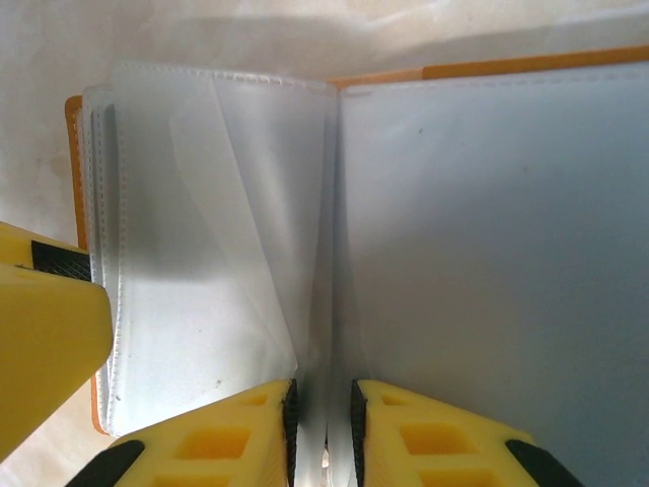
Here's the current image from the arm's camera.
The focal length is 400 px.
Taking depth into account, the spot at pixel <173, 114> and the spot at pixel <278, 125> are 2.9 centimeters apart.
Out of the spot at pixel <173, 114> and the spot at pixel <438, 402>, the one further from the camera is the spot at pixel <173, 114>.
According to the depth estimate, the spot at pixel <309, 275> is 9.7 centimeters from the camera.
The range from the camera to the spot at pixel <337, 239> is 9.4 centimeters.
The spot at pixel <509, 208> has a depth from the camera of 7.7 centimeters.
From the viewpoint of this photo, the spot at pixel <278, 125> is 9.1 centimeters away.
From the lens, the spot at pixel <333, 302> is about 9.7 centimeters away.
